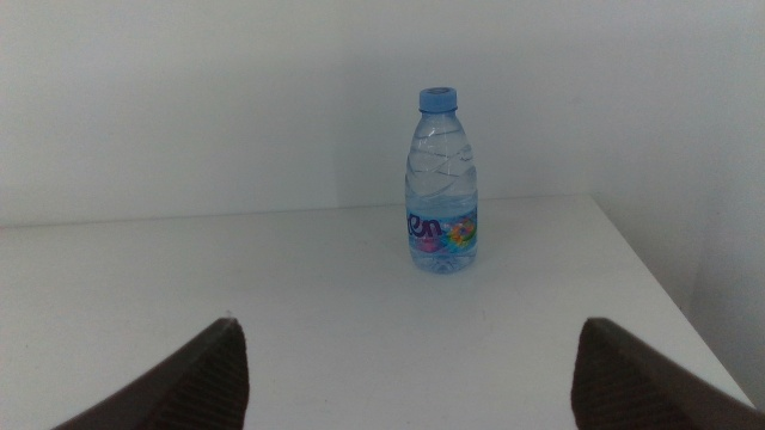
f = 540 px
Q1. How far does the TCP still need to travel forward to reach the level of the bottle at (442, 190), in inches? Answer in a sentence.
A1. The forward offset of the bottle at (442, 190) from the gripper's fingertips along the tool axis is 13.6 in.

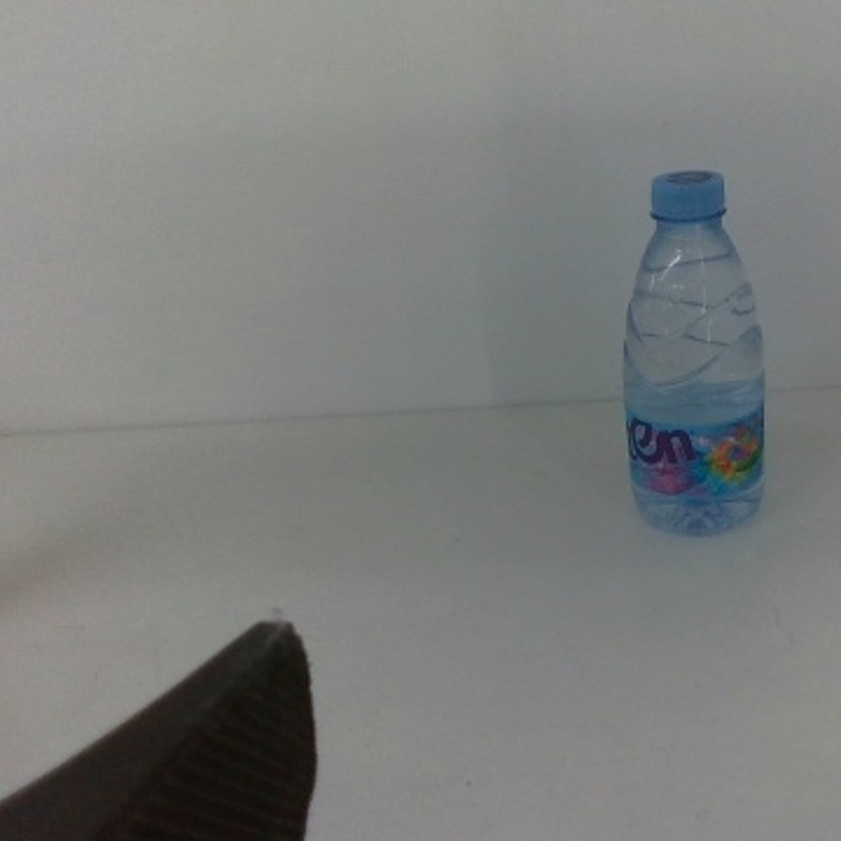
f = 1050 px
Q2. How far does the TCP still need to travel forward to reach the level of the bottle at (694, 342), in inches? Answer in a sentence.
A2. The forward offset of the bottle at (694, 342) from the gripper's fingertips along the tool axis is 13.6 in.

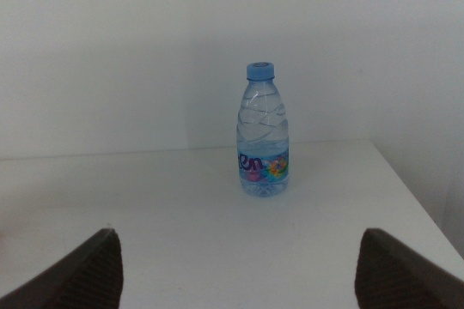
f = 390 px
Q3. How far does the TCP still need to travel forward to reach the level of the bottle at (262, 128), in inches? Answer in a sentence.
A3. The forward offset of the bottle at (262, 128) from the gripper's fingertips along the tool axis is 13.6 in.

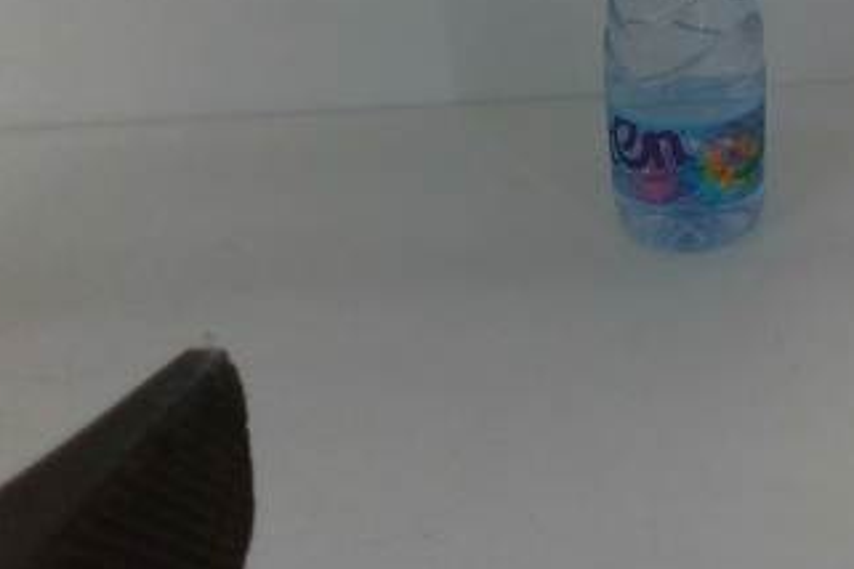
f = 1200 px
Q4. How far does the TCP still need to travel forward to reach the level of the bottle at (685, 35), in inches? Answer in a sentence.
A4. The forward offset of the bottle at (685, 35) from the gripper's fingertips along the tool axis is 13.6 in.

